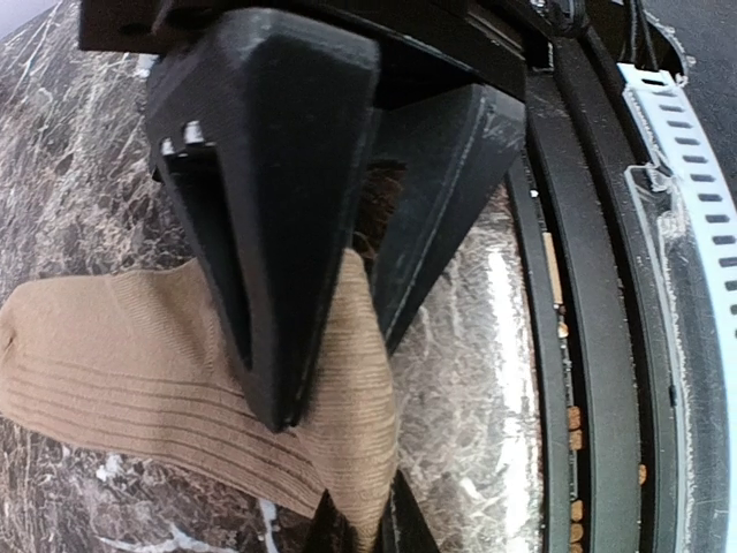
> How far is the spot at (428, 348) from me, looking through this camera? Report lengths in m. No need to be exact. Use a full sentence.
In this image, the depth of the spot at (428, 348) is roughly 0.13 metres.
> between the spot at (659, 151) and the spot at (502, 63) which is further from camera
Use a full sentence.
Of the spot at (659, 151) and the spot at (502, 63), the more remote from the camera is the spot at (659, 151).
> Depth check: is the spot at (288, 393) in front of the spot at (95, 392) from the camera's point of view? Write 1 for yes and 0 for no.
1
